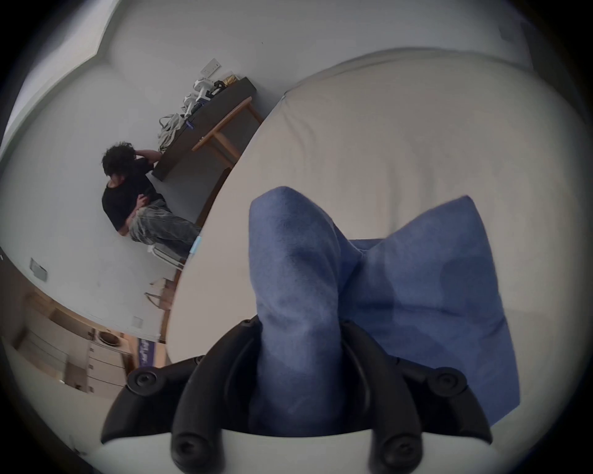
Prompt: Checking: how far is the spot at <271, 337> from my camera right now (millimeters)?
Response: 78

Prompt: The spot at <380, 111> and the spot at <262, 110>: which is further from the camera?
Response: spot at <262, 110>

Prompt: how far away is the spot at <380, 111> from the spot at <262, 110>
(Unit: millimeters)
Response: 1240

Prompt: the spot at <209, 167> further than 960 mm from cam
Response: Yes

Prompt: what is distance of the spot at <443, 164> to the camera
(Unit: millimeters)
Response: 154

